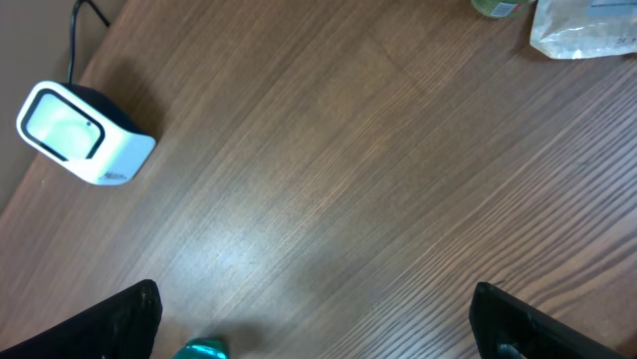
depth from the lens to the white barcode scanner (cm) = 38.0
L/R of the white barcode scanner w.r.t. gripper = left
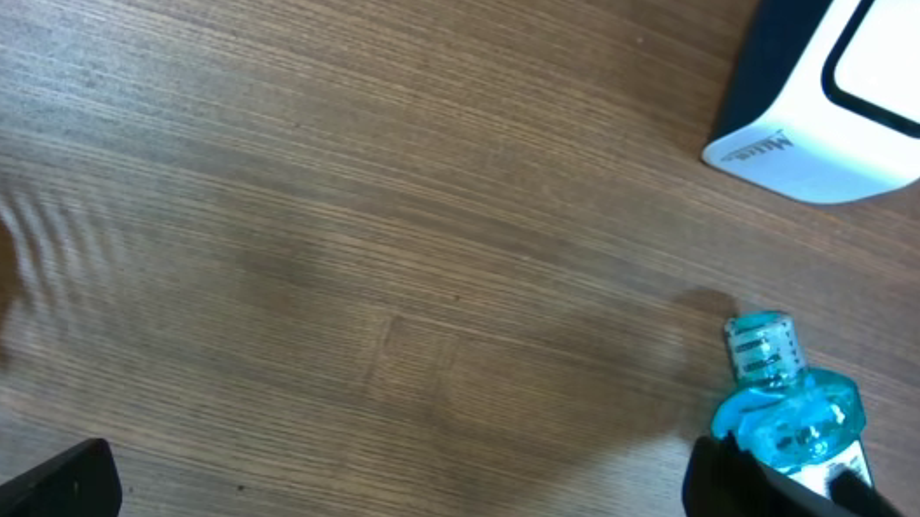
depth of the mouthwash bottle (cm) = 28.3
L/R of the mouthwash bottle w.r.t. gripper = right
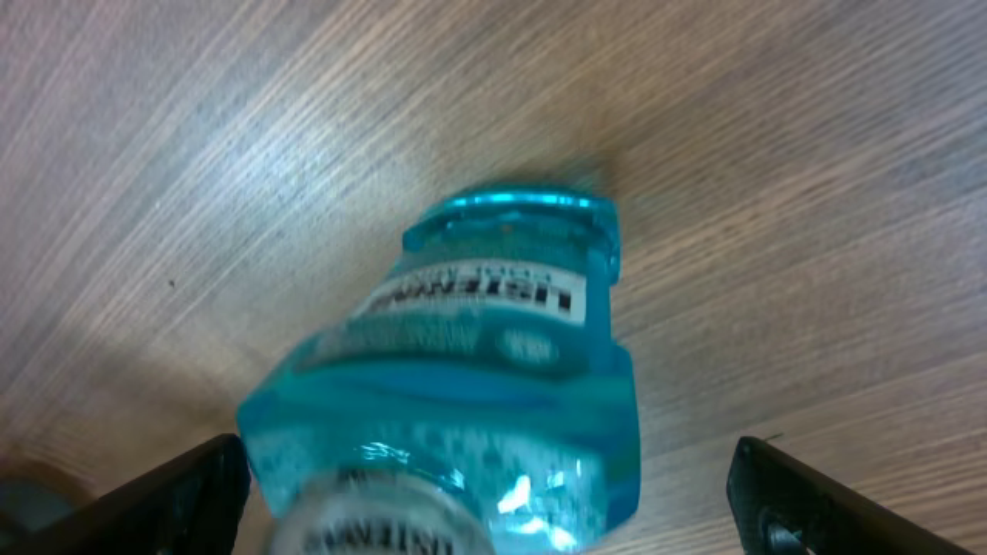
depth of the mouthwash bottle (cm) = 8.5
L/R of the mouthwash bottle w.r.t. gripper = left
